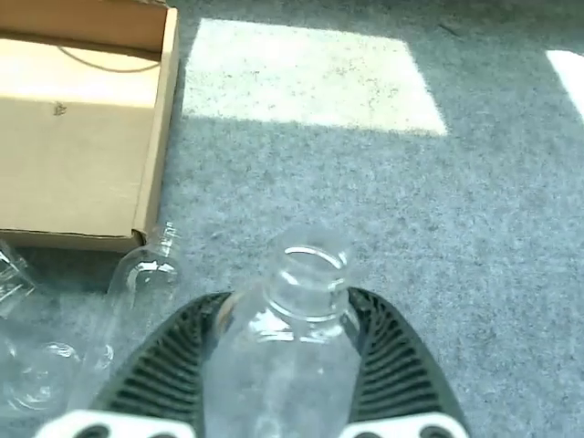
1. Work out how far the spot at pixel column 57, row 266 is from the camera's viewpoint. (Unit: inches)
It's 9.0 inches away.
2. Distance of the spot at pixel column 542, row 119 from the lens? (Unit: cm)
Its depth is about 34.2 centimetres.
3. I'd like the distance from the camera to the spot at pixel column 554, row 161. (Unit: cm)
32.7 centimetres or so.
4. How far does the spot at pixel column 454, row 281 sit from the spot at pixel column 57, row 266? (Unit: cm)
The distance is about 24.1 centimetres.
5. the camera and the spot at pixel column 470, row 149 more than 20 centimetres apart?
yes
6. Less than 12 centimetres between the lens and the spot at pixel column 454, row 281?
no
